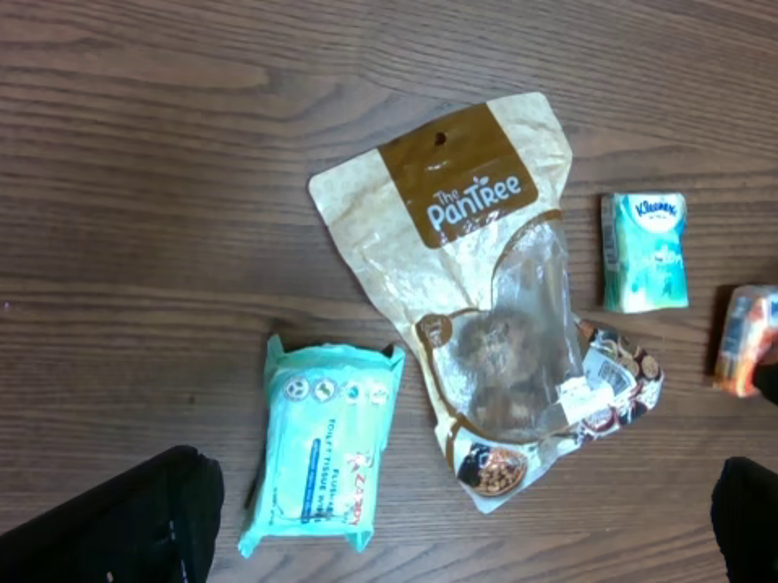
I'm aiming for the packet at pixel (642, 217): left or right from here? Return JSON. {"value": "right"}
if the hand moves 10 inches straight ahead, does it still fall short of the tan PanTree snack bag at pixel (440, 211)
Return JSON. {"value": false}
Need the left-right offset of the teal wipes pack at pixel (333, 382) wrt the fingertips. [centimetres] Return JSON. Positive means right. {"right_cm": -7}
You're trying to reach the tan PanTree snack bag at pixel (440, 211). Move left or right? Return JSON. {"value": "left"}
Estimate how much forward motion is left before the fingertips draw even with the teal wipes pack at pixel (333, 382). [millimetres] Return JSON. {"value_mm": 171}
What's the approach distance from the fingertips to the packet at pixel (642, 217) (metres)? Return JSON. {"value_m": 0.24}
